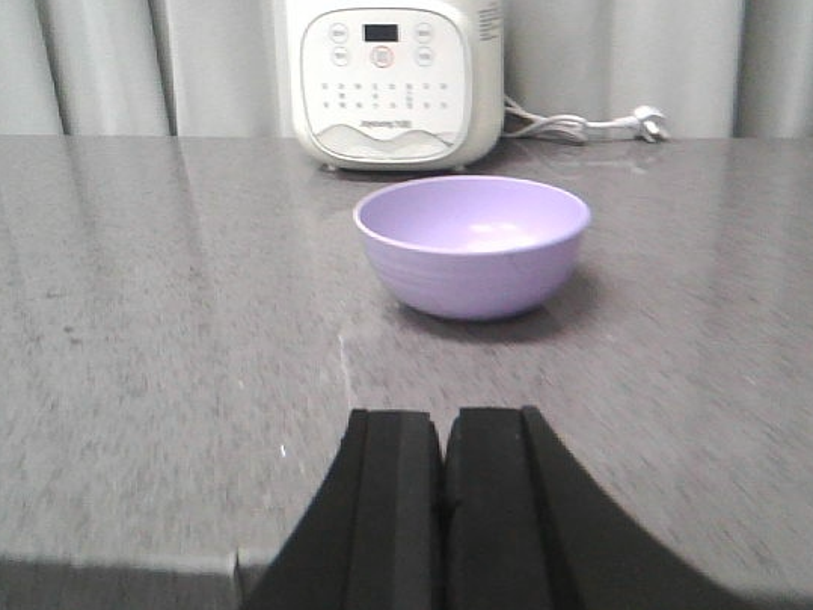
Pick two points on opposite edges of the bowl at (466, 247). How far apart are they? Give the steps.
True size ≈ 11.4 cm
Edges: (365, 247), (578, 247)
Size in pixels = 578 - 365 = 213 px
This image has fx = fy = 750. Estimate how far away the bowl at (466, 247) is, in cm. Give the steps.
Depth = focal length * true size / size in pixels = 750 * 11.4 / 213 = 40.1 cm
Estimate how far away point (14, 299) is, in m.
0.469
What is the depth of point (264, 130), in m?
0.881
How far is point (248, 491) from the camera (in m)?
0.295
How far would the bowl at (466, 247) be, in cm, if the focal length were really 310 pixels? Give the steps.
Depth = focal length * true size / size in pixels = 310 * 11.4 / 213 = 16.6 cm
